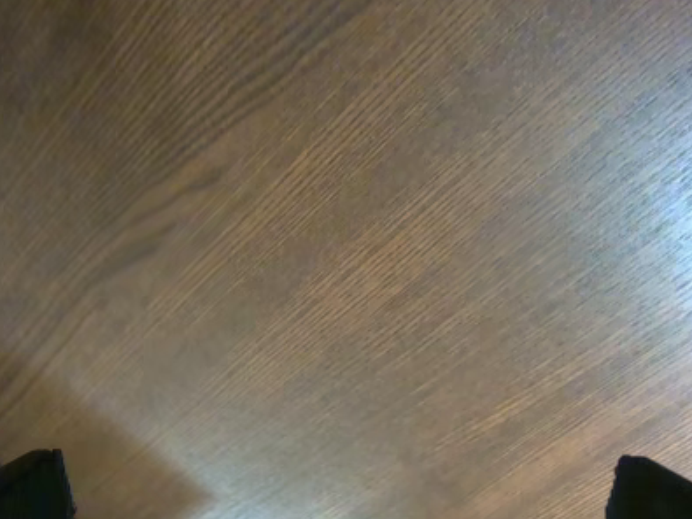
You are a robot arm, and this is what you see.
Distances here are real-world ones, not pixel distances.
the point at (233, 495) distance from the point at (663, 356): 24.7 cm
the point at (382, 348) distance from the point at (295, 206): 8.5 cm
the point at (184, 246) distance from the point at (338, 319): 8.4 cm
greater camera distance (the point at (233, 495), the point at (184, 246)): the point at (233, 495)
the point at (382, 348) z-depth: 28.8 cm
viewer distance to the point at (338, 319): 28.4 cm
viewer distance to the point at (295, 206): 26.4 cm
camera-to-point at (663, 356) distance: 27.5 cm
